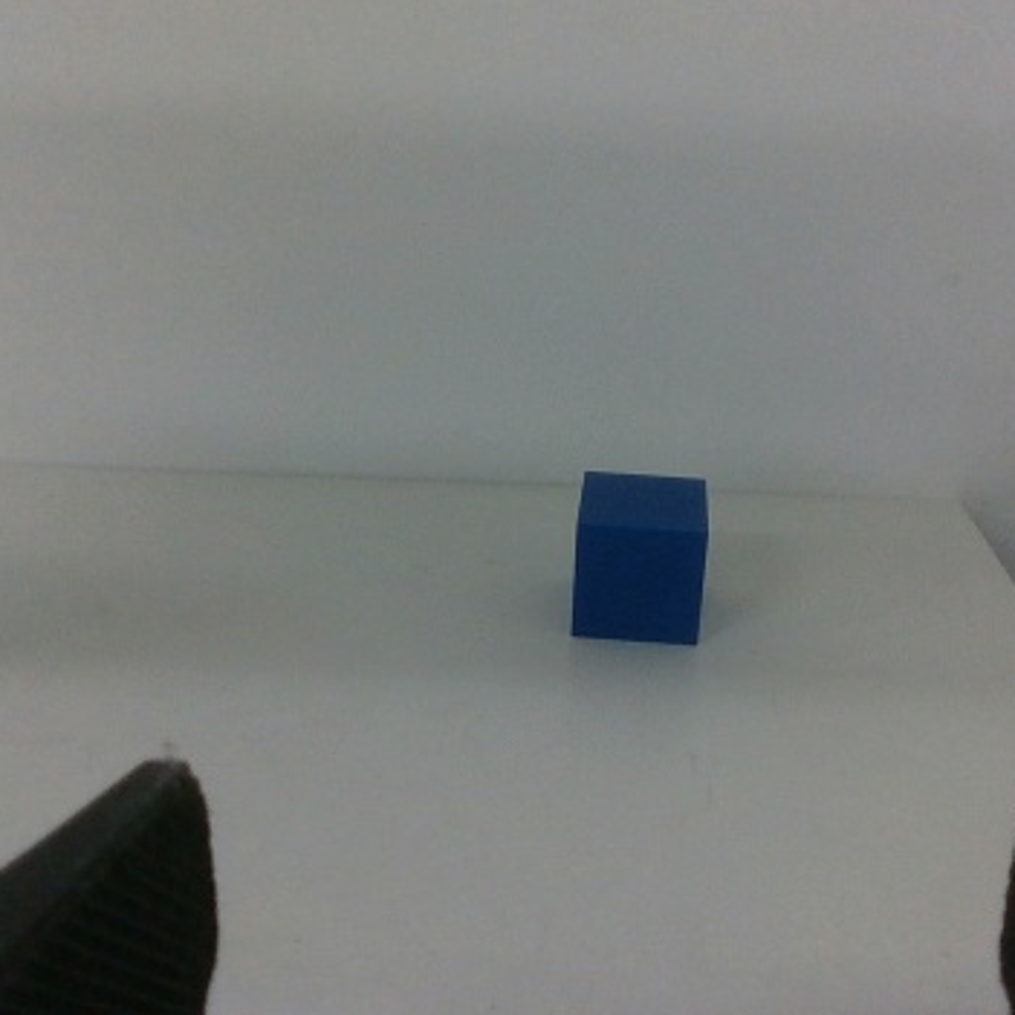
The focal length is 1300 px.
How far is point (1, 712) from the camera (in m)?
0.46
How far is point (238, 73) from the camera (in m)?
0.57
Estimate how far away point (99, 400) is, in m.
0.64
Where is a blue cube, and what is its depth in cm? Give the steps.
Position in the image: (637, 556)
Opposite edges: (635, 639), (646, 475)
Size in the image = √((646 − 635)² + (639 − 475)²) = 164 px
Real size ≈ 6.7 cm
Distance from the camera = focal length × real size ÷ size in the image = 1300 × 6.7 ÷ 164 = 53.1 cm
